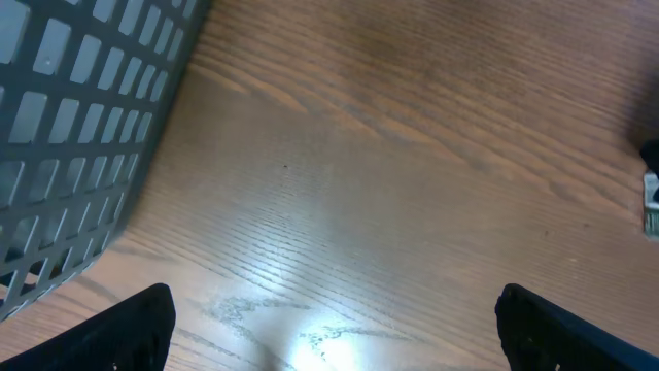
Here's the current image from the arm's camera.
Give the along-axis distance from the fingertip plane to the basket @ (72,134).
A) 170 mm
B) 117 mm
B) 117 mm
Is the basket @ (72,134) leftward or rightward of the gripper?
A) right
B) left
B) left
